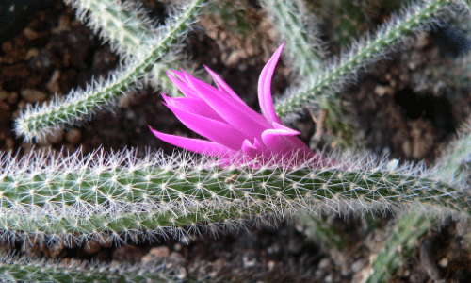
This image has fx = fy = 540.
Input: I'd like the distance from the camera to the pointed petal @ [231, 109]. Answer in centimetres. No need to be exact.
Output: About 13 centimetres.
